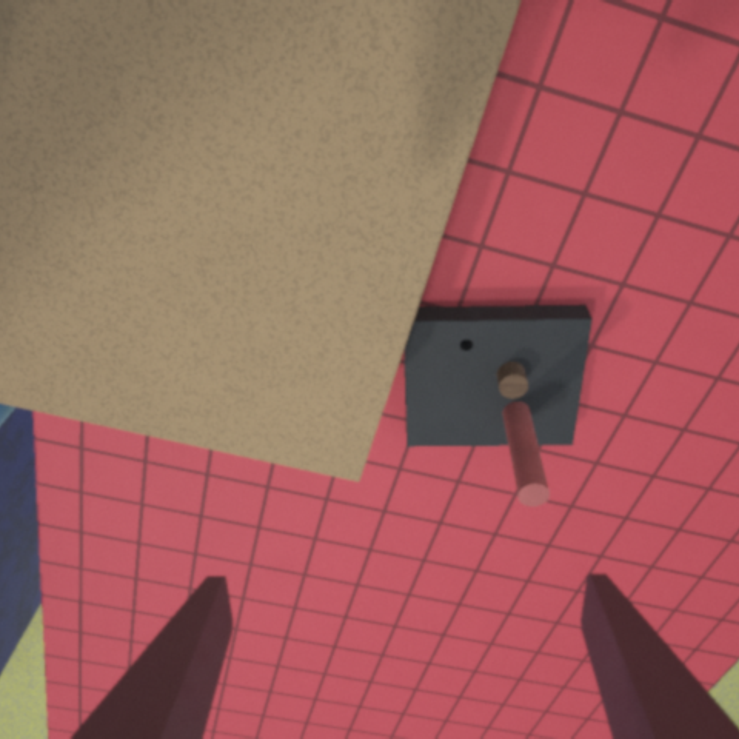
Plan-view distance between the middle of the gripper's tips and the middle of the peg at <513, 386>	10 cm
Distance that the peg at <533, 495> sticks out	6 cm
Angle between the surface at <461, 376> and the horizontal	0 degrees
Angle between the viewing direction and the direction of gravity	34 degrees
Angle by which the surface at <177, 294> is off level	0 degrees
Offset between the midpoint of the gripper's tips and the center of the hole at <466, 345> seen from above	7 cm
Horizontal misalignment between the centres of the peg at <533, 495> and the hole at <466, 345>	5 cm
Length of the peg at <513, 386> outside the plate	1 cm
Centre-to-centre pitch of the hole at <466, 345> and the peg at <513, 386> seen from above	3 cm
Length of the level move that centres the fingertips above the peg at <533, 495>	12 cm
